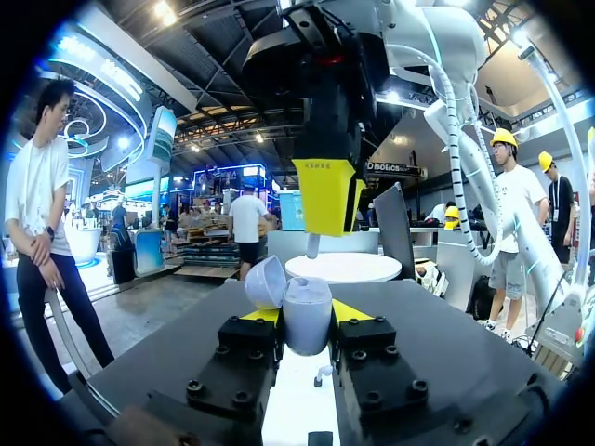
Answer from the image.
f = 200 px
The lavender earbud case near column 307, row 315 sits 8.9 centimeters from the camera.
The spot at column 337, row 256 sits 127.7 centimeters from the camera.
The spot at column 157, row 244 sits 260.2 centimeters from the camera.
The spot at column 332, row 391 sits 17.6 centimeters from the camera.
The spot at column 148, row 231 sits 237.2 centimeters from the camera.
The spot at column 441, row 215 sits 260.2 centimeters from the camera.
